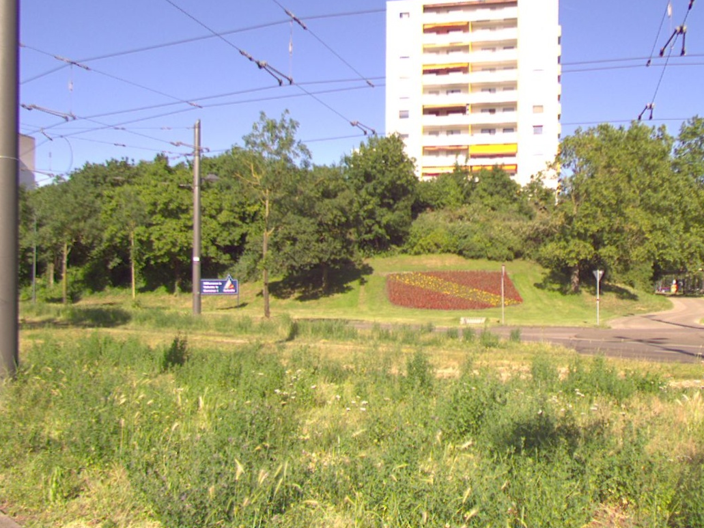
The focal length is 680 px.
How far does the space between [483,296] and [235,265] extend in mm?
22577

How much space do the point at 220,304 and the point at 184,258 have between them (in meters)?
4.92

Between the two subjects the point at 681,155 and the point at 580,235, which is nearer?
the point at 580,235

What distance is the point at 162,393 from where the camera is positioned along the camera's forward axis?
905 centimetres

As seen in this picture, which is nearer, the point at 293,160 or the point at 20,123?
the point at 20,123

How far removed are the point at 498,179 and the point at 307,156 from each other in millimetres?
39494

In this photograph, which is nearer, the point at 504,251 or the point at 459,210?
the point at 504,251

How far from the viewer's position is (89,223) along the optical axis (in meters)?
39.1

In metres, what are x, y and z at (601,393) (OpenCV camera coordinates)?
(3.26, 1.65, 8.59)

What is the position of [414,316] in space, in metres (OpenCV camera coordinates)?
(3.79, 3.06, 40.53)

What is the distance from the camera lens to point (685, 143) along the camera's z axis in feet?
234

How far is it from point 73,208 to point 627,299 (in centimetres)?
3724

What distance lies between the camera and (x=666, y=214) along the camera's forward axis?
6747cm

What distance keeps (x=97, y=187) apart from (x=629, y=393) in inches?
2424

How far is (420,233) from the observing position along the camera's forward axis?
5423 centimetres

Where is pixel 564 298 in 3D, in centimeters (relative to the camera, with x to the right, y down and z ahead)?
(1457, 231, 4547)

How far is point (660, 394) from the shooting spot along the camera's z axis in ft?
29.6

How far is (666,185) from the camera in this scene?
68747 mm

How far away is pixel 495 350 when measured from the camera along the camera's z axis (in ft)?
56.1

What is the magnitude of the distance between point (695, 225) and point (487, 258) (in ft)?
101

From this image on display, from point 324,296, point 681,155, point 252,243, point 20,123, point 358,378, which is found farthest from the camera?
point 681,155

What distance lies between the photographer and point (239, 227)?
5663cm

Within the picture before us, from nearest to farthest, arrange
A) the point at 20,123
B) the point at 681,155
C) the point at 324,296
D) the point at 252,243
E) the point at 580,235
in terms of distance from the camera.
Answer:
the point at 20,123
the point at 580,235
the point at 324,296
the point at 252,243
the point at 681,155
